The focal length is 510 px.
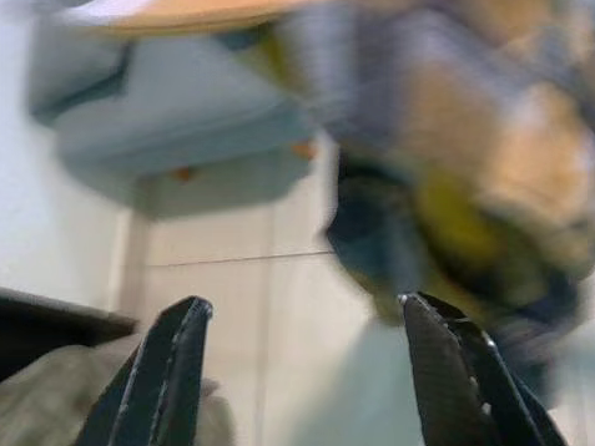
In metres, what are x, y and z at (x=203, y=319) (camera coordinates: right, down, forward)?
(-0.020, 0.021, 0.108)

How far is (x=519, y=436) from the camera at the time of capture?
71mm

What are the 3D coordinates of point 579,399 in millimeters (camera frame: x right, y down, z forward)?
(452, 284, 822)

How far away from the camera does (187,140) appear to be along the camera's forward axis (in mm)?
877

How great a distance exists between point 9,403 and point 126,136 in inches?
19.65

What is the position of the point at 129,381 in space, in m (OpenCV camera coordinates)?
(-0.027, 0.025, 0.078)

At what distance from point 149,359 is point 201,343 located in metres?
0.023

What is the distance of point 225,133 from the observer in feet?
2.868

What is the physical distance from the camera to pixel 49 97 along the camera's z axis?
34.23 inches

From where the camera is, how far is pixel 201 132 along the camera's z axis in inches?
33.81

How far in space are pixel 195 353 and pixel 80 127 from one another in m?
0.928

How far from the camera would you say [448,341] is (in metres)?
0.089

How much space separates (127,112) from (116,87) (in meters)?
0.062

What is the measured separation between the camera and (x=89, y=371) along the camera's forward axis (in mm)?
860

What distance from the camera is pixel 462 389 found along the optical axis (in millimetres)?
82

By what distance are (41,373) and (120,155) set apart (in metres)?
0.410

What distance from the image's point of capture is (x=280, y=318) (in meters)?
1.034
